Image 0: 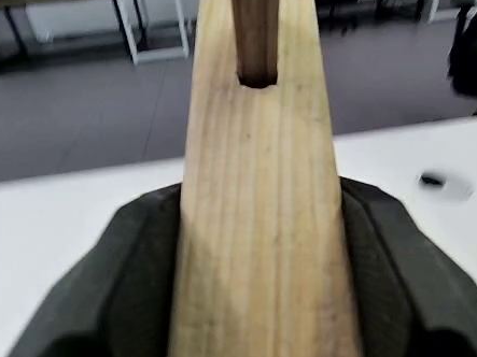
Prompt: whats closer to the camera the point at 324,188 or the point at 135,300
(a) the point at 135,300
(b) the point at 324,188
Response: (a) the point at 135,300

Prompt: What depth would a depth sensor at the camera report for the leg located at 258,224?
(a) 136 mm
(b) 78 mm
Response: (b) 78 mm

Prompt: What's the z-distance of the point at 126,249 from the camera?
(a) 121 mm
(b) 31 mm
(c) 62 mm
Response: (c) 62 mm

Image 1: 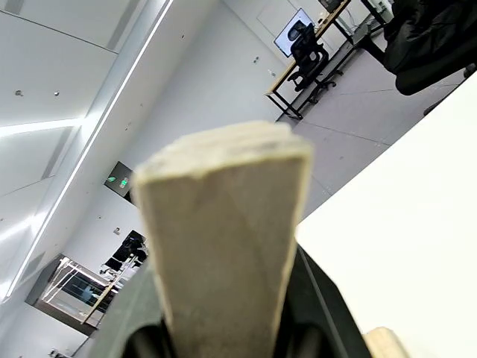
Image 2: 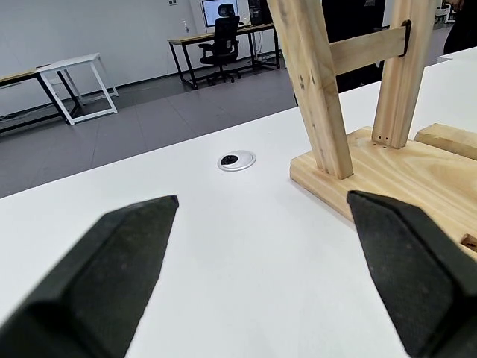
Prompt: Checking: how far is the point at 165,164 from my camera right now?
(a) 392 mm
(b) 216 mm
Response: (a) 392 mm

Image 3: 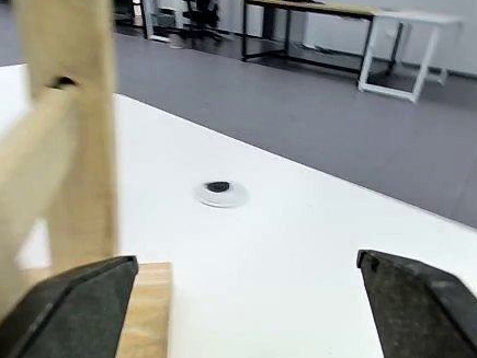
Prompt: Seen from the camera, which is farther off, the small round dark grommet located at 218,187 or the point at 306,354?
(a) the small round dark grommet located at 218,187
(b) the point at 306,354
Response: (a) the small round dark grommet located at 218,187

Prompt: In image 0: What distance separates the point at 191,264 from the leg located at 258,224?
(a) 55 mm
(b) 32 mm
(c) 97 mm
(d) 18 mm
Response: (d) 18 mm

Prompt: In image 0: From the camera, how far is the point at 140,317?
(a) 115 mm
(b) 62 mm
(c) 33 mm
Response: (b) 62 mm

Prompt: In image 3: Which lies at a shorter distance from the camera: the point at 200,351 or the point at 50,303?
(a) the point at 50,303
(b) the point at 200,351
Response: (a) the point at 50,303

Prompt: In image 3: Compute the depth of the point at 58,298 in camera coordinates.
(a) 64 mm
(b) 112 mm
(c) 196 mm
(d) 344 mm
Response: (a) 64 mm

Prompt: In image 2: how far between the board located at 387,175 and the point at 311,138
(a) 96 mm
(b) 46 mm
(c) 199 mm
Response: (a) 96 mm

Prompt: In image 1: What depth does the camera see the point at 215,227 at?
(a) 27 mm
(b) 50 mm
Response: (b) 50 mm

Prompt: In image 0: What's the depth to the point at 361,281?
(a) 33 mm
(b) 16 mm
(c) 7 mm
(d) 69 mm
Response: (d) 69 mm

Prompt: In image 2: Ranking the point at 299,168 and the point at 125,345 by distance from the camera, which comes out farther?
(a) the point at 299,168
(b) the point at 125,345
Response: (a) the point at 299,168

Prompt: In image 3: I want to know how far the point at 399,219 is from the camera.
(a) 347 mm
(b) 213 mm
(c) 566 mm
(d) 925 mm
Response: (a) 347 mm

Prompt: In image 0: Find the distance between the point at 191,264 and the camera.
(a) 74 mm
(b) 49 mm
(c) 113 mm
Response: (a) 74 mm

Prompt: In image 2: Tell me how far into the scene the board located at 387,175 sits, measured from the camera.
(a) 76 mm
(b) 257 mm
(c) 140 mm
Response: (b) 257 mm

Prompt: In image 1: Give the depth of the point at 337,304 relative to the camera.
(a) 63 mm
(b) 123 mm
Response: (a) 63 mm

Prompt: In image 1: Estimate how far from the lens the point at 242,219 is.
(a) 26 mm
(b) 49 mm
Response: (b) 49 mm

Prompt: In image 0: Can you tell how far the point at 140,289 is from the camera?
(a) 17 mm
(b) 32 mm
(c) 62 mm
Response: (c) 62 mm

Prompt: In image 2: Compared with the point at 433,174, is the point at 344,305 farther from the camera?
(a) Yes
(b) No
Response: (b) No

